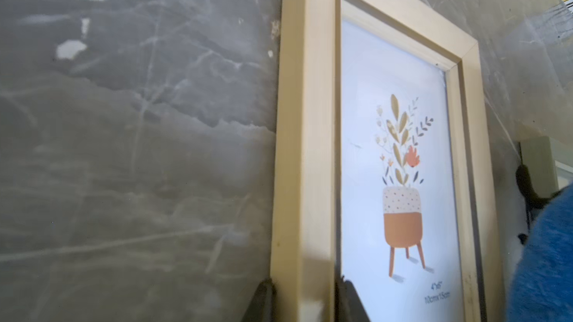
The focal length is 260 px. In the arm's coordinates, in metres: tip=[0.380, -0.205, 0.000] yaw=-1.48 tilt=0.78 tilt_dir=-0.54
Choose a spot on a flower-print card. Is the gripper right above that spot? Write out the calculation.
Flower-print card: at (400, 250)
Where the gripper would land: (296, 298)
Offset right in the picture ≈ 0.060 m
Offset up in the picture ≈ 0.010 m
Picture right, in the arm's axes = (cos(yaw), sin(yaw)) = (cos(-1.48), sin(-1.48)) = (0.091, -0.996)
Picture up, in the arm's axes = (-sin(yaw), cos(yaw)) = (0.996, 0.091)
Move = offset right × picture right + offset up × picture up = 0.060 × (0.091, -0.996) + 0.010 × (0.996, 0.091) = (0.015, -0.059) m
Goal = tip + move = (0.380, -0.205) + (0.015, -0.059) = (0.395, -0.264) m
Length of the move = √(0.015² + (-0.059)²) = 0.061 m
Lined up (within 0.02 m)? 0.061 ≥ 0.02, so no
